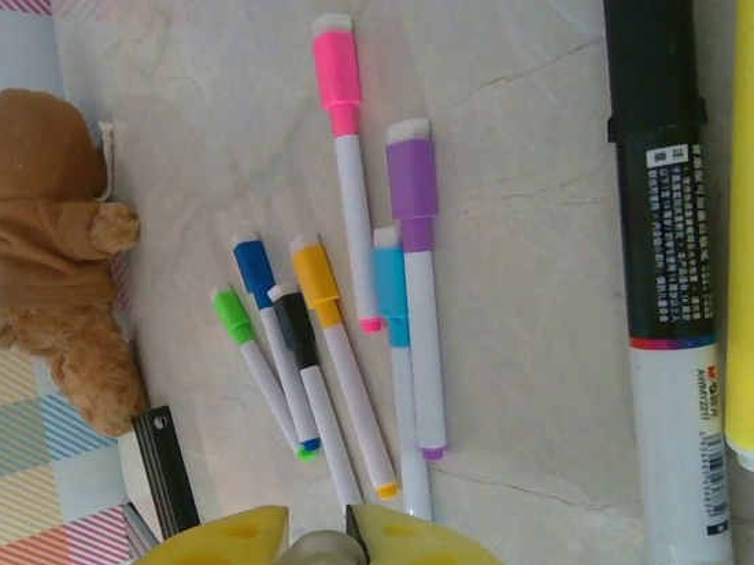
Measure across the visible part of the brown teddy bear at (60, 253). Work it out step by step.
Real size ~ 27.0 cm
Edge pixels: (47, 93), (72, 402)
Apparent size = sqrt((72 - 47)**2 + (402 - 93)**2) = 310 px
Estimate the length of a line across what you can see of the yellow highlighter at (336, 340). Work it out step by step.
Real size ~ 11.2 cm
Edge pixels: (302, 236), (388, 496)
Apparent size = sqrt((388 - 302)**2 + (496 - 236)**2) = 274 px
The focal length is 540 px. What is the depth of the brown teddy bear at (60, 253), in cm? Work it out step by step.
Distance = focal length * real size / apparent size = 540 * 27.0 / 310 = 47.0 cm
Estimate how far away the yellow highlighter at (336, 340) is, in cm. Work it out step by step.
Distance = focal length * real size / apparent size = 540 * 11.2 / 274 = 22.1 cm
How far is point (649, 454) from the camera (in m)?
0.119
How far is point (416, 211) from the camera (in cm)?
17.1
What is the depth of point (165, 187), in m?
0.373
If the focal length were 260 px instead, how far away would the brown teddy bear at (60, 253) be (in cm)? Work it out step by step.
Distance = focal length * real size / apparent size = 260 * 27.0 / 310 = 22.6 cm
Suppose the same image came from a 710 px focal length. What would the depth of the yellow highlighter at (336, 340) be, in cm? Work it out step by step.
Distance = focal length * real size / apparent size = 710 * 11.2 / 274 = 29.0 cm
